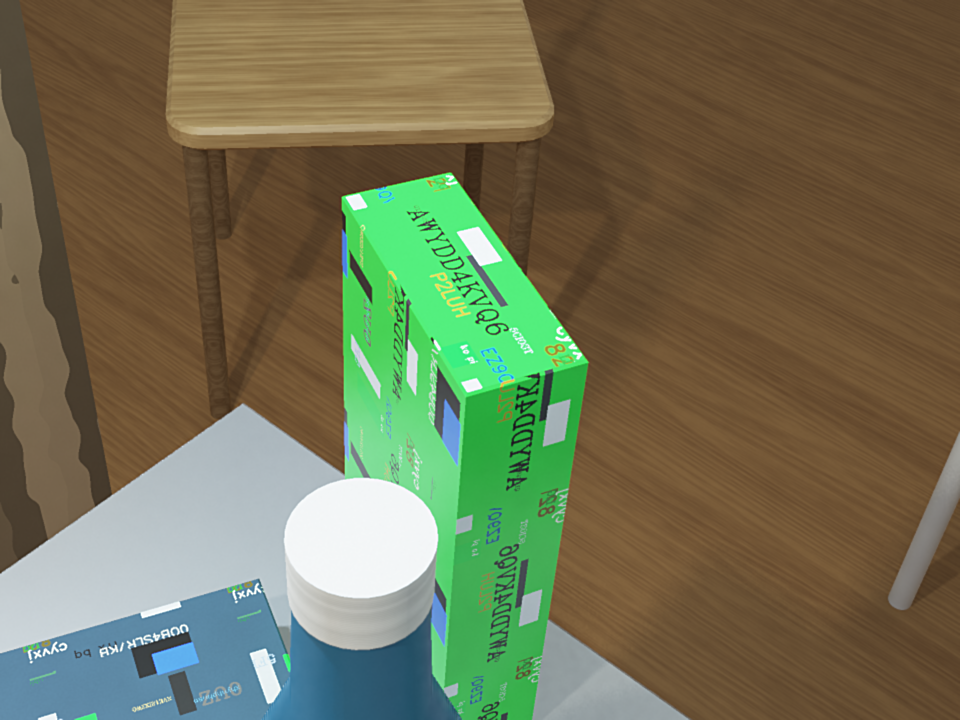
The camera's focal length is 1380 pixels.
Q: Please verify whether the lens is less than 210 mm from the box at column 462, row 424.
[A] No [B] Yes
A: A
Q: Has the point at column 288, row 531 got more than 130 mm of space between it and the camera?
[A] No [B] Yes
A: B
Q: Need depth of the point at column 234, row 160 from the camera.
[A] 2248 mm [B] 1446 mm
A: A
